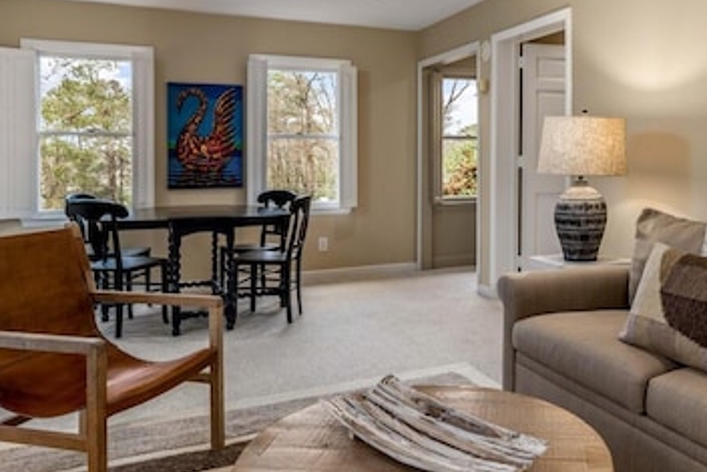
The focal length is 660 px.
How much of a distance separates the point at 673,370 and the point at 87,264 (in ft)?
7.38

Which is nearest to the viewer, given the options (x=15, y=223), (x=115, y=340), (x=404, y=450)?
(x=404, y=450)

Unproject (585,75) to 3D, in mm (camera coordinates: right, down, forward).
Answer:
(1437, -996, 3900)

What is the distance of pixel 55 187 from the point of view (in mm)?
5776

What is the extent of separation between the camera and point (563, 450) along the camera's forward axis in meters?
1.53

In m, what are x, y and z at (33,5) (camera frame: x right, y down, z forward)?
(-2.48, -1.84, 5.64)

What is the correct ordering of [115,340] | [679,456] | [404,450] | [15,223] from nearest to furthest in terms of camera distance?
[404,450], [679,456], [115,340], [15,223]

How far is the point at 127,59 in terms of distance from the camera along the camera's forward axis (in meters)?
5.78

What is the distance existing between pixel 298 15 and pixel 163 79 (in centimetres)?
127

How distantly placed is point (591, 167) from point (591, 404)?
4.73ft

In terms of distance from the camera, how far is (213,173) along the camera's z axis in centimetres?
610

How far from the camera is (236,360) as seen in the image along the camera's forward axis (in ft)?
12.8

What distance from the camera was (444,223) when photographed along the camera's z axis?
679 centimetres

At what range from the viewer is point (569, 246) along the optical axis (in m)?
3.50

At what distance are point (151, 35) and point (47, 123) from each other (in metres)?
1.08

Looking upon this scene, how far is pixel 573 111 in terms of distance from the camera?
4.04m

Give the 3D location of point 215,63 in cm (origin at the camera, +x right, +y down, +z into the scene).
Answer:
(-117, -153, 604)

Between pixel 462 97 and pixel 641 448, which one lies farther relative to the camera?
pixel 462 97

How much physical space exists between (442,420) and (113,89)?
4.98 metres

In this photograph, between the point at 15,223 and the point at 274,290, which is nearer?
the point at 274,290

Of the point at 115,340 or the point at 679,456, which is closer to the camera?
the point at 679,456

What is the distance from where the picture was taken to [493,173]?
5.14 m

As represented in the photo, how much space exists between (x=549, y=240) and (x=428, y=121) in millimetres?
1982
